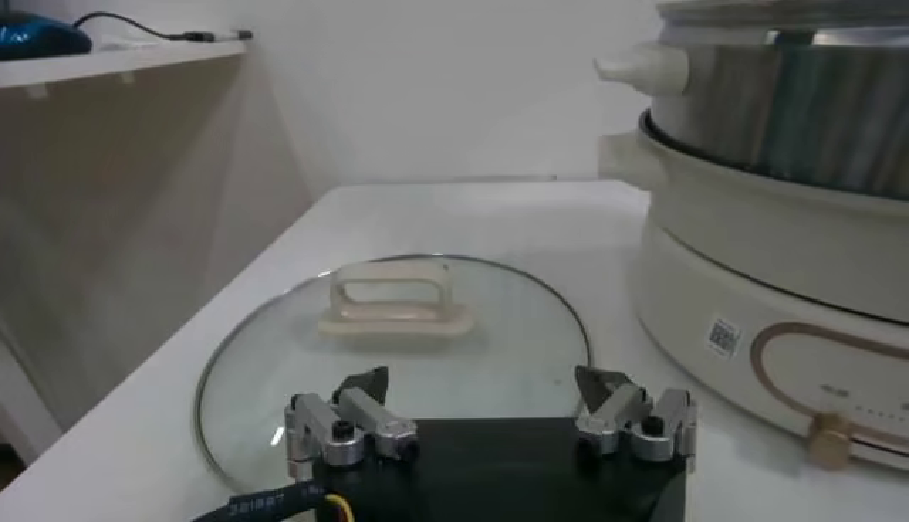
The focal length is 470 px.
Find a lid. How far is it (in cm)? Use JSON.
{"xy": [480, 346], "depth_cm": 34.7}
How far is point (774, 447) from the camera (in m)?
0.26
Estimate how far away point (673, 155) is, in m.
0.26
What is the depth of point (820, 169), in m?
0.20
